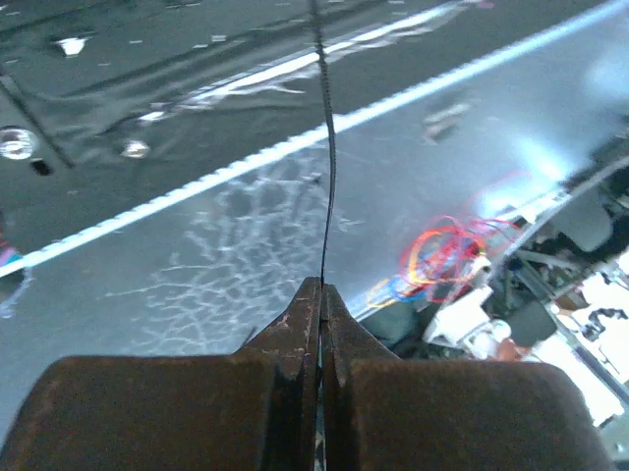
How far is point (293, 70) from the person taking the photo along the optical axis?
0.217 metres

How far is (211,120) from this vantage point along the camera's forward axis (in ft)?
0.700

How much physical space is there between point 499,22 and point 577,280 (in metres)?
3.439

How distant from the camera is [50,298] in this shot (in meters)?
0.257

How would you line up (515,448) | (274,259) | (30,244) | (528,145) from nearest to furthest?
(515,448), (30,244), (274,259), (528,145)

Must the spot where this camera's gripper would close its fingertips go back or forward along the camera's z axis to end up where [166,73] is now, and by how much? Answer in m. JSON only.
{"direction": "forward", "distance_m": 0.033}

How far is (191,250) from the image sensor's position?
0.295 metres

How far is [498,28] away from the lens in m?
0.281

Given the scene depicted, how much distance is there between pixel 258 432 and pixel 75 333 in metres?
0.329

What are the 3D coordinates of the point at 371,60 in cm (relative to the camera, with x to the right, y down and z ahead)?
(3.2, -11.3, 24.0)

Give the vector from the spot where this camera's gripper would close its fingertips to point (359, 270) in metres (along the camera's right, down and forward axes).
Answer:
(0.050, 0.022, 0.343)

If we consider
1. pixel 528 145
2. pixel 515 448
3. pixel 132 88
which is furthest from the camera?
pixel 528 145

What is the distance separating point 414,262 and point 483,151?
0.671 feet

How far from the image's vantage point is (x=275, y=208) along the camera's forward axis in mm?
308

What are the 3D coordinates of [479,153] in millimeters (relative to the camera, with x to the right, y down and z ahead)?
(174, -94, 420)

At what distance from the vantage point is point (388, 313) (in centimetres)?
75.9

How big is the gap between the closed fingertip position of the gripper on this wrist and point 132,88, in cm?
13.0

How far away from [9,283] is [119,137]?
0.121m

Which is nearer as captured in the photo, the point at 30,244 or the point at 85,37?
the point at 85,37

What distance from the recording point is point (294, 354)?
77mm

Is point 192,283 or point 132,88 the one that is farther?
point 192,283

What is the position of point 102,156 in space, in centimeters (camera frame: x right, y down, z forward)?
(-11.3, -4.3, 19.8)

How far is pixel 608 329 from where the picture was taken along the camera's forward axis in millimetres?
2870

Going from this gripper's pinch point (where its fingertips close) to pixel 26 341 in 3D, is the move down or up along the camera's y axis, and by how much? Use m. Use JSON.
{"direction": "down", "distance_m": 0.057}

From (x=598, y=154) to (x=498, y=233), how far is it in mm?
217

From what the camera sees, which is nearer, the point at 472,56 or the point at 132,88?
the point at 132,88

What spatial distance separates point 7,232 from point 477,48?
12.90 inches
